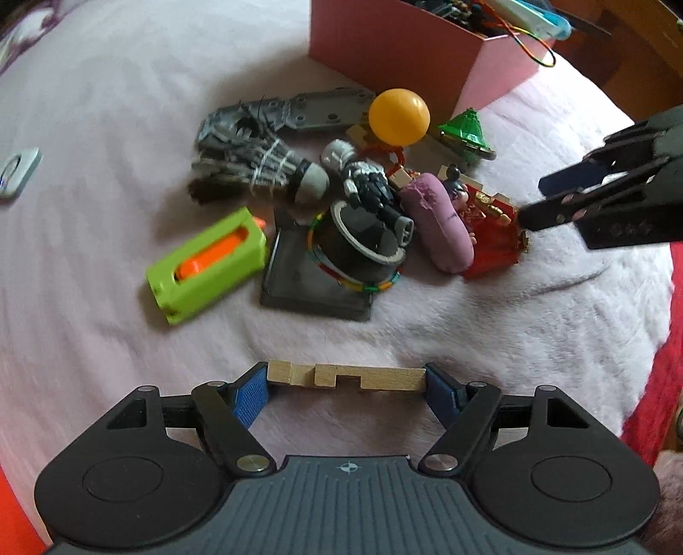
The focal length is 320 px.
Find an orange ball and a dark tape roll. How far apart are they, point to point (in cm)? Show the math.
Orange ball: at (397, 116), depth ≈ 16.9 cm
Dark tape roll: at (349, 235), depth ≈ 15.3 cm
Gap in the image plane ≈ 8.3 cm
Depth gap = 16.9 − 15.3 = 1.6 cm
Total distance = √(gap in the image plane² + depth gap²) = √(8.3² + 1.6²) = 8.5 cm
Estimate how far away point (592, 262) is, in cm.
20.0
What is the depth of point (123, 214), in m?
0.176
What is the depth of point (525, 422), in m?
0.085
